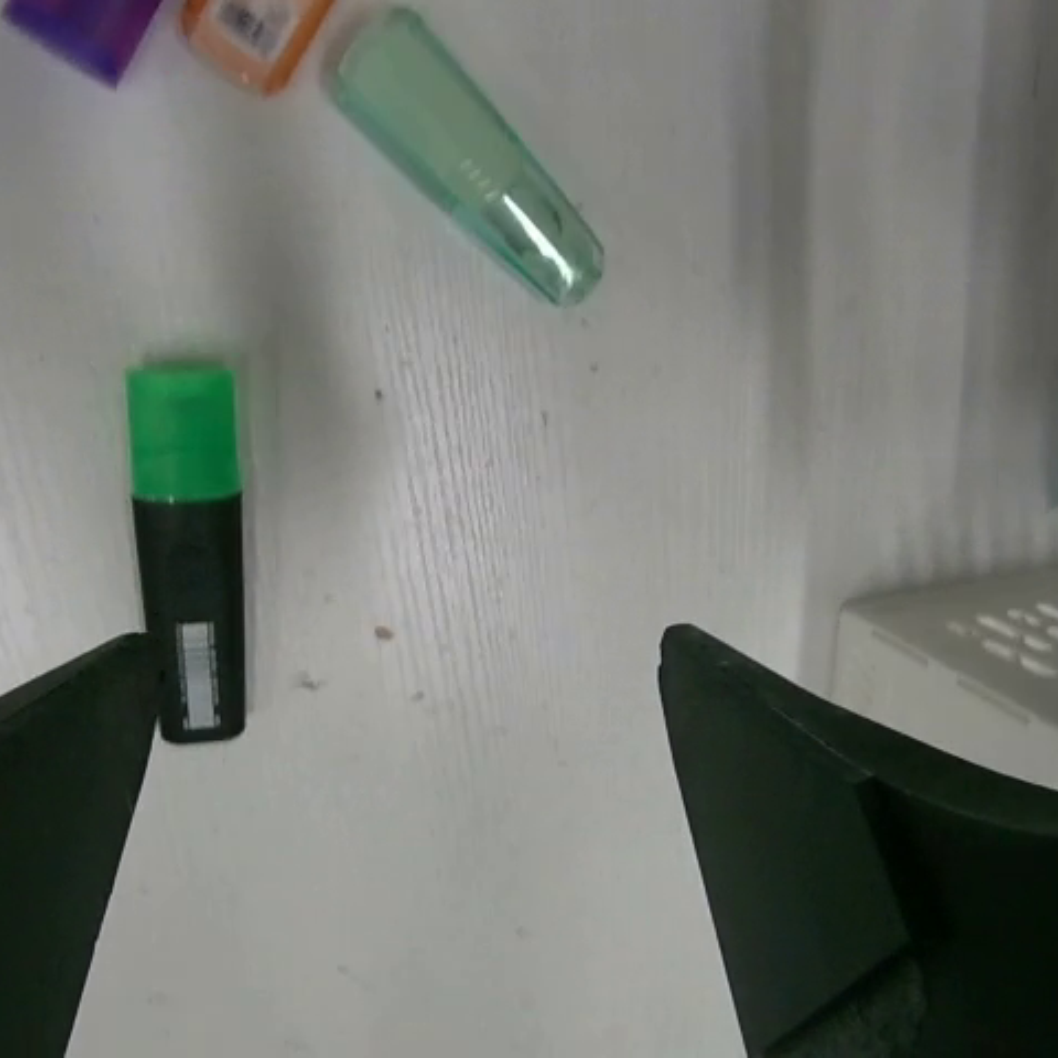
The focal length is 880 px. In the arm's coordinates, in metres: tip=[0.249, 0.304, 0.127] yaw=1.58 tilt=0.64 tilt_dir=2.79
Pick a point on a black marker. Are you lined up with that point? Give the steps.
Black marker: at (186, 479)
Going straight down, the gripper lands at: (328, 508)
Offset right in the image ≈ -0.037 m
Offset up in the image ≈ 0.014 m
Image right, in the arm's axes = (cos(yaw), sin(yaw)) = (cos(1.58), sin(1.58)) = (-0.009, 1.000)
Image up, in the arm's axes = (-sin(yaw), cos(yaw)) = (-1.000, -0.009)
Move = offset right * image right + offset up * image up = -0.037 * (-0.009, 1.000) + 0.014 * (-1.000, -0.009) = (-0.014, -0.037) m
Goal = tip + move = (0.249, 0.304) + (-0.014, -0.037) = (0.235, 0.267) m
Distance to move = sqrt((-0.014)^2 + (-0.037)^2) = 0.040 m
Lined up (within 0.02 m)? 0.040 >= 0.02, so no
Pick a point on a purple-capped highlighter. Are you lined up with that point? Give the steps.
Purple-capped highlighter: at (93, 34)
Going straight down, the gripper lands at: (328, 508)
Offset right in the image ≈ -0.048 m
Offset up in the image ≈ 0.113 m
Image right, in the arm's axes = (cos(yaw), sin(yaw)) = (cos(1.58), sin(1.58)) = (-0.009, 1.000)
Image up, in the arm's axes = (-sin(yaw), cos(yaw)) = (-1.000, -0.009)
Move = offset right * image right + offset up * image up = -0.048 * (-0.009, 1.000) + 0.113 * (-1.000, -0.009) = (-0.113, -0.049) m
Goal = tip + move = (0.249, 0.304) + (-0.113, -0.049) = (0.136, 0.255) m
Distance to move = sqrt((-0.113)^2 + (-0.049)^2) = 0.123 m
Lined up (within 0.02 m)? 0.123 >= 0.02, so no
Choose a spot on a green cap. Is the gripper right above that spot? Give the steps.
Green cap: at (181, 402)
Going straight down, the gripper lands at: (328, 508)
Offset right in the image ≈ -0.036 m
Offset up in the image ≈ 0.033 m
Image right, in the arm's axes = (cos(yaw), sin(yaw)) = (cos(1.58), sin(1.58)) = (-0.009, 1.000)
Image up, in the arm's axes = (-sin(yaw), cos(yaw)) = (-1.000, -0.009)
Move = offset right * image right + offset up * image up = -0.036 * (-0.009, 1.000) + 0.033 * (-1.000, -0.009) = (-0.033, -0.036) m
Goal = tip + move = (0.249, 0.304) + (-0.033, -0.036) = (0.216, 0.268) m
Distance to move = sqrt((-0.033)^2 + (-0.036)^2) = 0.049 m
Lined up (within 0.02 m)? 0.049 >= 0.02, so no
